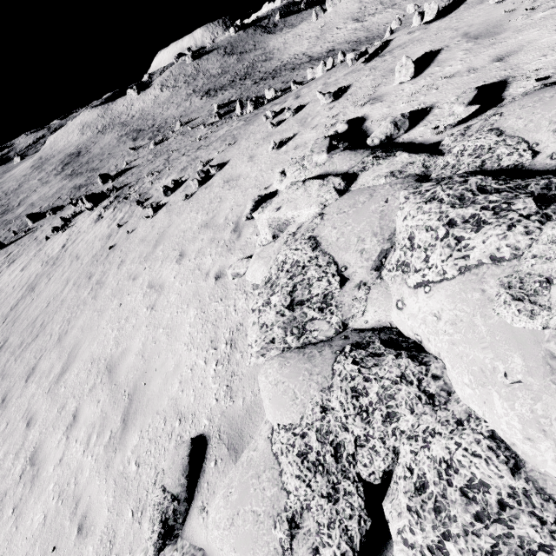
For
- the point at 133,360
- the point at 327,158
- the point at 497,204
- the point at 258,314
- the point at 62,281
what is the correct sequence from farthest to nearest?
the point at 62,281
the point at 133,360
the point at 327,158
the point at 258,314
the point at 497,204

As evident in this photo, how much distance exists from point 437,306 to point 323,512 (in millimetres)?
1888

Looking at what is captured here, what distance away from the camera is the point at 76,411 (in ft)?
19.2

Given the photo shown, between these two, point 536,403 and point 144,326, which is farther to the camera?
point 144,326

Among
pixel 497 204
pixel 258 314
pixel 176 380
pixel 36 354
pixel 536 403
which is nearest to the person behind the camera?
pixel 536 403

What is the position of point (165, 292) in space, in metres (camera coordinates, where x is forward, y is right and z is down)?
(6.60, -2.67, 0.34)

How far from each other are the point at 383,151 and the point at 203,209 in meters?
5.92

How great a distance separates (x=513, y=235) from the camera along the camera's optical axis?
2.21m

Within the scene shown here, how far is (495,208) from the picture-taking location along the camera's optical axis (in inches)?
97.3

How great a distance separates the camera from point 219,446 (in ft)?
10.9

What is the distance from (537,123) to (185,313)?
225 inches

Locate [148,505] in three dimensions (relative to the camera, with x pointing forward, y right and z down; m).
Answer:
(3.35, -1.55, 2.74)

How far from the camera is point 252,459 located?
275cm

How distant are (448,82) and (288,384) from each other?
5.80 m

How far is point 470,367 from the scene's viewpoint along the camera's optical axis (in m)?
2.00

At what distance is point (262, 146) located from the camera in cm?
916

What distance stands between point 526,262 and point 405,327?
1.04 metres

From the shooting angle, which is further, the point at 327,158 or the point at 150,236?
the point at 150,236

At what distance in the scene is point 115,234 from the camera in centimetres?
1377

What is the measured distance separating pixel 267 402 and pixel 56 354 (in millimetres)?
8288

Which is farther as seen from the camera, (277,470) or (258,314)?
(258,314)

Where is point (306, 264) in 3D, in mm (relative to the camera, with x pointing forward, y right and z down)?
(3596, 365, -174)

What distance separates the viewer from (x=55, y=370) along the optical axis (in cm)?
759
